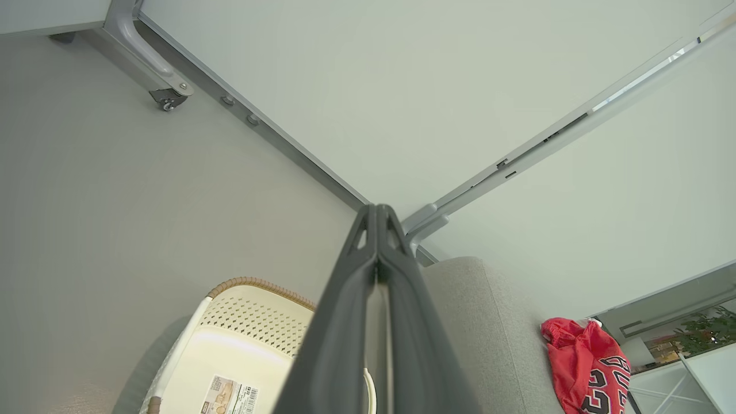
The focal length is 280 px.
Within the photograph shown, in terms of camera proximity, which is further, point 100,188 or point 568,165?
point 568,165

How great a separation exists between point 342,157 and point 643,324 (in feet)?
13.517

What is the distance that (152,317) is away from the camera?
1.411 ft

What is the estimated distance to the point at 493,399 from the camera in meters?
0.462

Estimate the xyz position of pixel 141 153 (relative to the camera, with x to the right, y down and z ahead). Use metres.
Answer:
(-0.459, -0.093, 0.561)

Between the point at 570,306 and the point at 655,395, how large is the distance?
8.416 feet

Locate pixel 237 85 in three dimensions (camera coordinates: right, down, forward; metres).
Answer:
(-0.349, -0.304, 0.751)

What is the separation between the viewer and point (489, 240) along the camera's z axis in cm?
102.0

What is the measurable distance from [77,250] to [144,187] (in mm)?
160

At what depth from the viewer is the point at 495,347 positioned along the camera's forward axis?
52.5cm

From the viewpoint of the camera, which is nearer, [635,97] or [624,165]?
[635,97]

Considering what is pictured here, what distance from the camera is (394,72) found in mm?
706

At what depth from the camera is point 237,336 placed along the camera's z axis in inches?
19.02

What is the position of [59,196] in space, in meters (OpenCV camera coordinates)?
(-0.489, -0.002, 0.423)

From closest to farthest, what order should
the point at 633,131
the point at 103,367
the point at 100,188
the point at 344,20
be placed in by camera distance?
the point at 103,367, the point at 100,188, the point at 344,20, the point at 633,131

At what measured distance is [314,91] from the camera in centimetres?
74.7

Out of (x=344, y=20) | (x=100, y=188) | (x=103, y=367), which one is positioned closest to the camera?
(x=103, y=367)

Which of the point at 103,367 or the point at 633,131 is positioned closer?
the point at 103,367

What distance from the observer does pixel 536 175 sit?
2.795 feet

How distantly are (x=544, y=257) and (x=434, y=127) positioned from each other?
0.698 meters

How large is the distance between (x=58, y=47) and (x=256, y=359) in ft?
2.462

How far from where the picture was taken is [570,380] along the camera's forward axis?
1.587ft

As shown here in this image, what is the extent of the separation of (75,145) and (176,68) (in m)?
0.382
